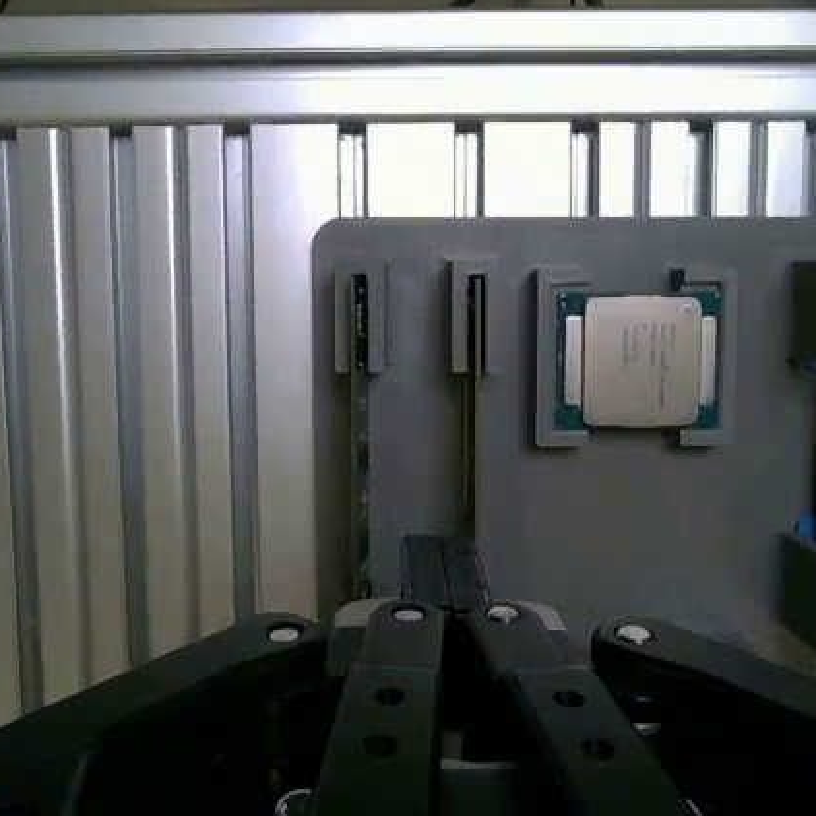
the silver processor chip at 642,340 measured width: 3.8cm
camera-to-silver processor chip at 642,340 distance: 24.3cm
